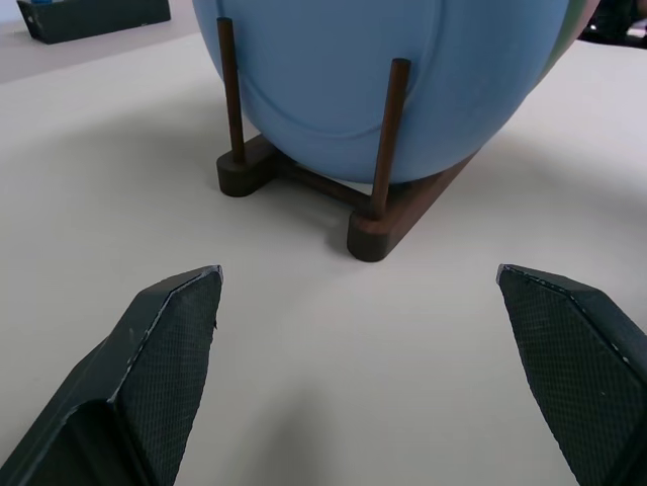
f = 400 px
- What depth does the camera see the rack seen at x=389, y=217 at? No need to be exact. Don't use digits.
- Two hundred three millimetres
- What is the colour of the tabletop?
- Off-white
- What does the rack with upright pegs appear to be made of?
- The rack appears to be made of dark brown wood.
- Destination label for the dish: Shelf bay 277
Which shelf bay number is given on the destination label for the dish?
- Bay 277
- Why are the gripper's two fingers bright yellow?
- They are black, not yellow.
